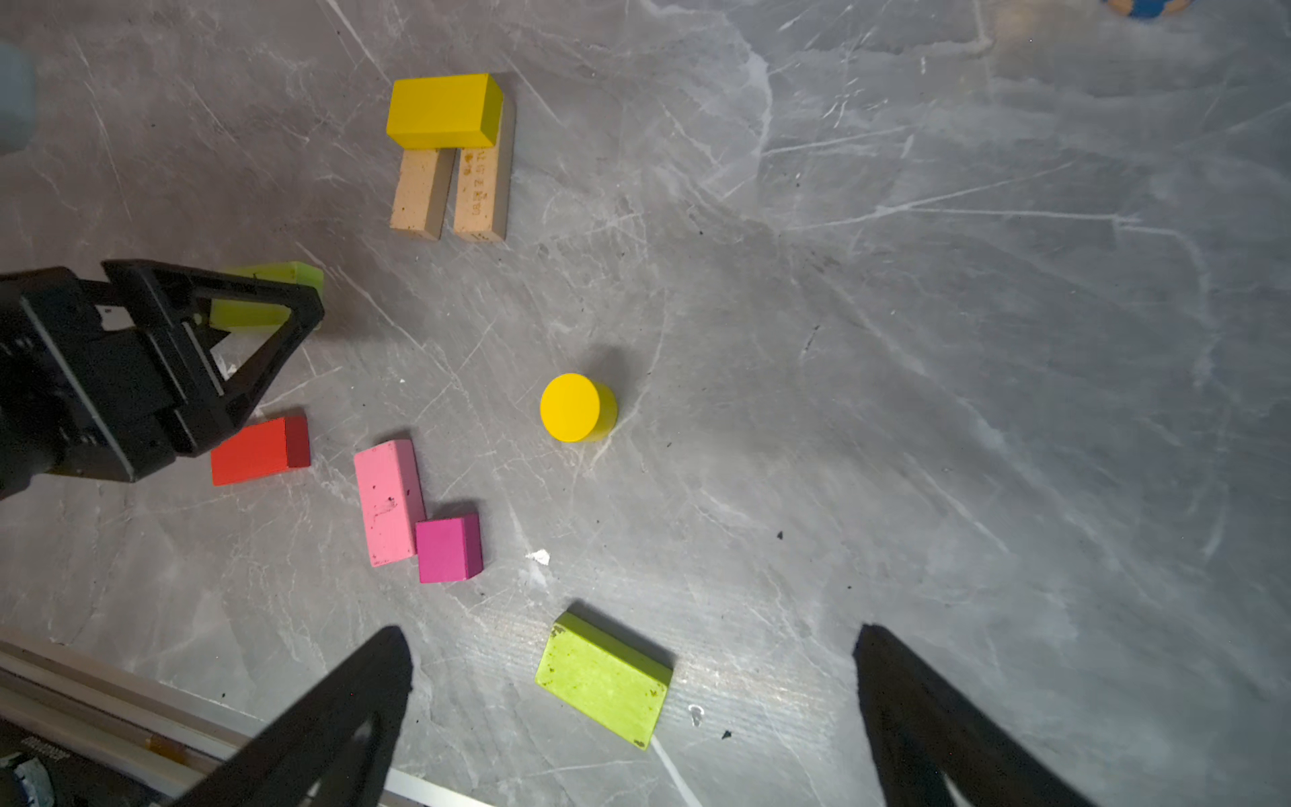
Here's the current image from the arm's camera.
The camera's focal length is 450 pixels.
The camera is 9 in above the work surface.
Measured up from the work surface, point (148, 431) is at 5 in.
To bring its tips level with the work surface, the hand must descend 5 in.
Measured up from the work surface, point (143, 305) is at 5 in.
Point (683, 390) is 0 in above the work surface.
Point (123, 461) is 5 in above the work surface.
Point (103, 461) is 5 in above the work surface.
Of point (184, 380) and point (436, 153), point (436, 153) is lower.
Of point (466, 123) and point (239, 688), point (466, 123) is higher.
